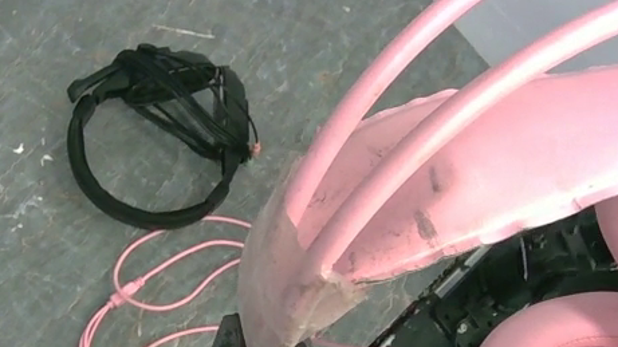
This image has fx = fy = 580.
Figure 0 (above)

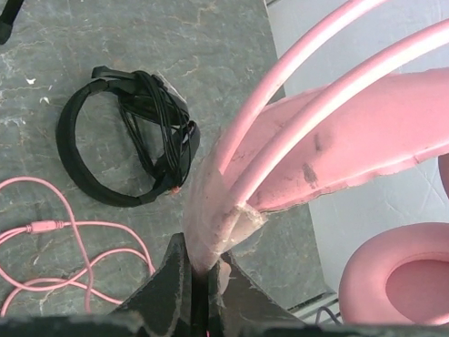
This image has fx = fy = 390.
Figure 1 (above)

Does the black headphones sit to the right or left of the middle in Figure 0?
left
